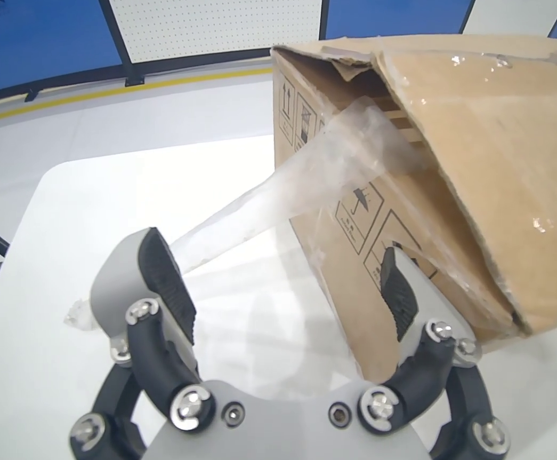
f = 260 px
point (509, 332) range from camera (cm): 7.3
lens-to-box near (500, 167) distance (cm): 9.0
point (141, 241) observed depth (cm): 9.6
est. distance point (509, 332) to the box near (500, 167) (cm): 5.9
